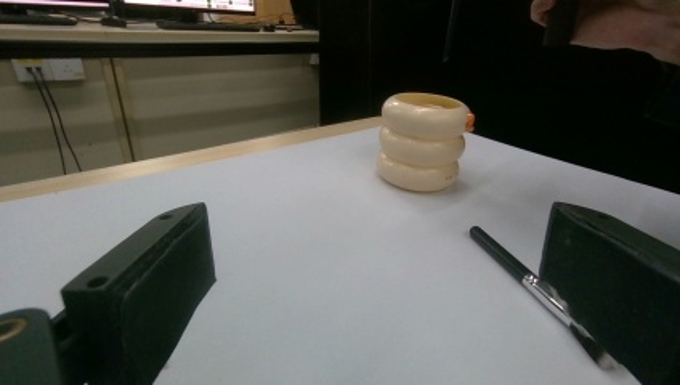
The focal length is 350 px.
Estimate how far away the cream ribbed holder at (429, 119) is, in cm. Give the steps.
True span ~ 9.5 cm
Opposite edges: (381, 135), (463, 149)
Span in pixels = sqrt((463 - 381)**2 + (149 - 135)**2) = 83 px
Depth = focal length * true span / span in pixels = 350 * 9.5 / 83 = 40.1 cm
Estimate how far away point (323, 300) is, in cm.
24.9
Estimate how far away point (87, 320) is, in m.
0.056
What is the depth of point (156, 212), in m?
0.335
